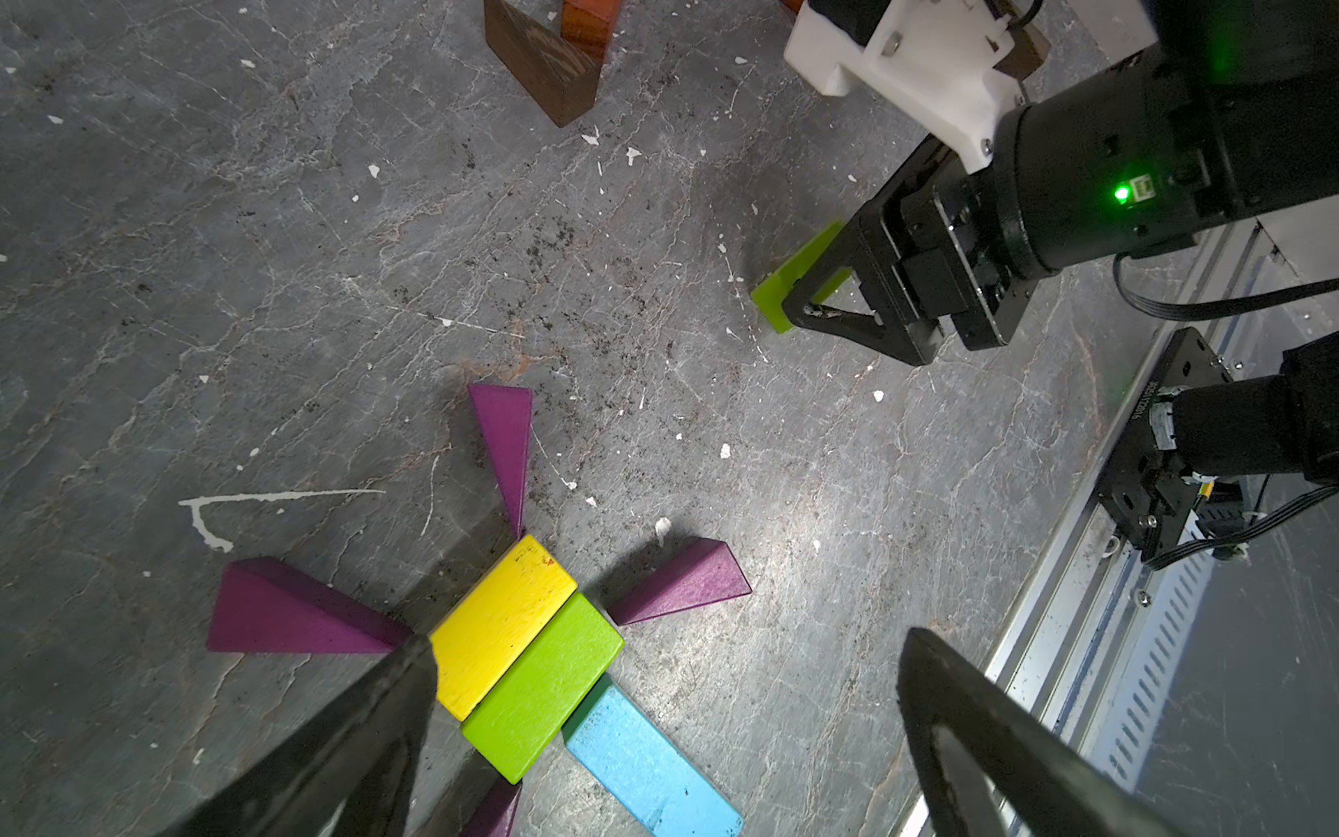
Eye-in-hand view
Question: For a two-finger grasp, how wide is the green brick seen at <513, 722>?
Options: 29 millimetres | 56 millimetres
Answer: 29 millimetres

Question: how far away is the yellow brick seen at <485, 632> from the camera in this shot
Options: 386 millimetres | 178 millimetres
Answer: 178 millimetres

